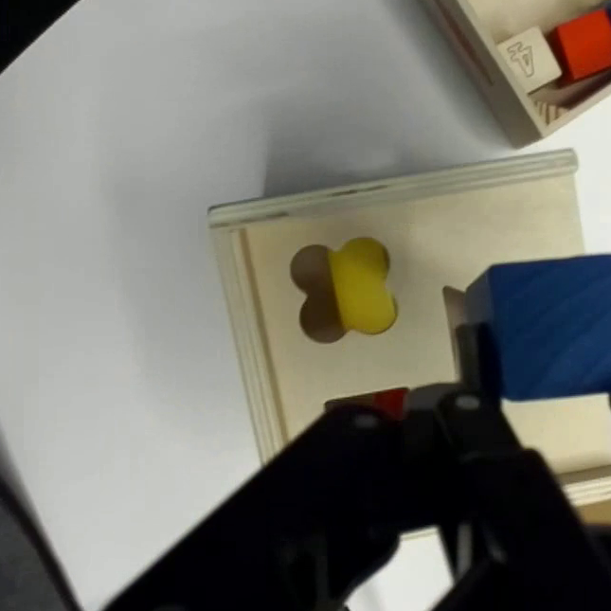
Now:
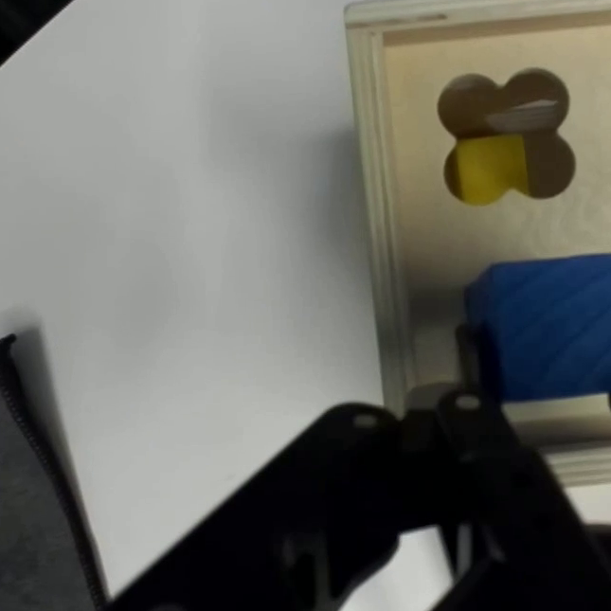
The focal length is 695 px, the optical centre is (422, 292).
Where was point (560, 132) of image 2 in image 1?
[385, 282]
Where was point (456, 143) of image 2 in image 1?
[306, 297]
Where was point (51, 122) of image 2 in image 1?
out of view
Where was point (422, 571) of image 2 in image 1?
hidden
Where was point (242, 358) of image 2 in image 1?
[166, 406]
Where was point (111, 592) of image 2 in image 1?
[80, 599]
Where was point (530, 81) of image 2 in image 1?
[360, 246]
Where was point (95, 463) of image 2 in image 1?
[51, 502]
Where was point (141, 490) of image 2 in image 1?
[94, 518]
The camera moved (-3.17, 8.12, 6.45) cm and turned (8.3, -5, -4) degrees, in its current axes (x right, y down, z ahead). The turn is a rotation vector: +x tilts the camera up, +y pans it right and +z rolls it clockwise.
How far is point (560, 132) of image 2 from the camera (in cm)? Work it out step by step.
Match in image 1: (385, 282)
Lens distortion: small
Corrected for the turn = (385, 282) rotated by (-8.3, 5, 4) degrees = (443, 383)
Disparity in y = 383 - 132 = 251 px
Pixels from centre = 383 - 292 = 91 px
Depth = (focal length * move down - pixels from centre * move ahead) / disparity = (695 * 8.12 - 91 * 6.45) / 251 = (5643.4 - 586.95) / 251 = 5056.45 / 251 = 20.1 cm
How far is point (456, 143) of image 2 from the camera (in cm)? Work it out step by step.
Match in image 1: (306, 297)
Lens distortion: small
Corrected for the turn = (306, 297) rotated by (-8.3, 5, 4) degrees = (363, 392)
Disparity in y = 392 - 143 = 249 px
Pixels from centre = 392 - 292 = 100 px
Depth = (focal length * move down - pixels from centre * move ahead) / disparity = (695 * 8.12 - 100 * 6.45) / 249 = (5643.4 - 645) / 249 = 4998.4 / 249 = 20.1 cm
